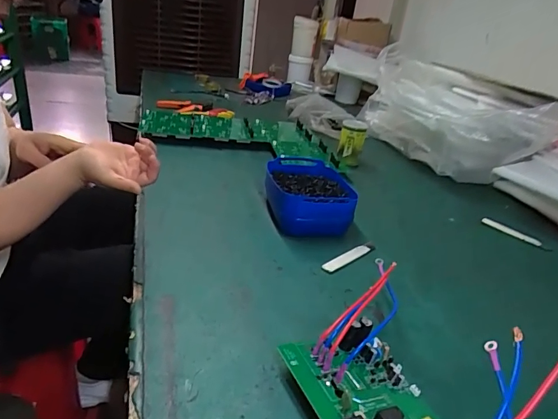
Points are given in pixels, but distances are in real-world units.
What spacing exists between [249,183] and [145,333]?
50.1 cm

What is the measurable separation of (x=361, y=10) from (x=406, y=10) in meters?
0.25

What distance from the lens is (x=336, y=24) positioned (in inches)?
77.04

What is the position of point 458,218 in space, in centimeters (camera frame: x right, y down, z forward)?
(39.8, 2.0, 93.3)

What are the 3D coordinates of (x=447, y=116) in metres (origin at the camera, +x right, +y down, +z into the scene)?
(0.396, -0.218, 0.988)

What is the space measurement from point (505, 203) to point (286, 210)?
609mm

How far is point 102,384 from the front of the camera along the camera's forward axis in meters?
0.95

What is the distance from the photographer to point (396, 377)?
485 mm

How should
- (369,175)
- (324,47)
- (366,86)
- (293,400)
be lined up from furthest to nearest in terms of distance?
(324,47)
(366,86)
(369,175)
(293,400)

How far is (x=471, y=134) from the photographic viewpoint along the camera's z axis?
3.173 ft

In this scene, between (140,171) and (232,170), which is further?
(232,170)

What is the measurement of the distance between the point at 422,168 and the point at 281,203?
1.914 feet

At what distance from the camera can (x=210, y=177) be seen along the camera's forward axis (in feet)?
3.21

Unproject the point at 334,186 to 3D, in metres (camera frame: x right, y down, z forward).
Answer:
(0.110, -0.045, 0.838)

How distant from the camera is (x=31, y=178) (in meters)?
0.62

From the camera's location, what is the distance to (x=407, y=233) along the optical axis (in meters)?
0.88

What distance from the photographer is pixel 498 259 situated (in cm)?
82.6

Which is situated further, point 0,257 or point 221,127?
point 221,127

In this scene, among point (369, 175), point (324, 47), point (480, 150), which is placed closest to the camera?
point (480, 150)

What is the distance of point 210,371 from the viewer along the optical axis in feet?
1.58

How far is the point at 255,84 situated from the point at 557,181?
1.20 metres

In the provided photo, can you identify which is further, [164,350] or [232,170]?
[232,170]

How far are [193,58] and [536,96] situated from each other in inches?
66.07
